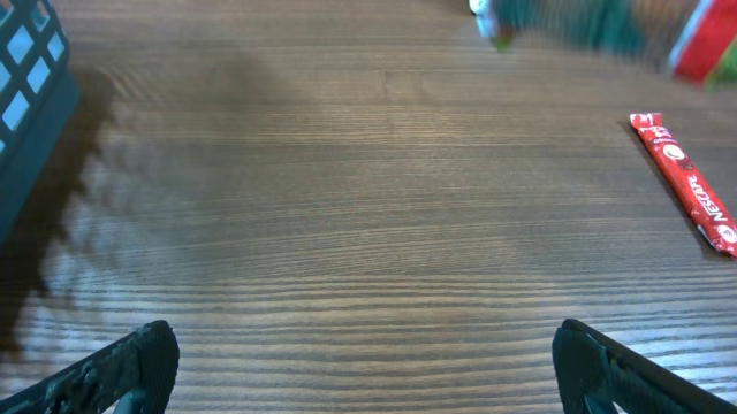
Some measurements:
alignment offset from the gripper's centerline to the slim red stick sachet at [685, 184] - 27 cm to the right / 5 cm down
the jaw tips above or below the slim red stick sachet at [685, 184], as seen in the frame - below
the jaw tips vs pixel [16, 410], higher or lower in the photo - higher
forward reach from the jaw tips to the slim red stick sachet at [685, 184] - 22 cm
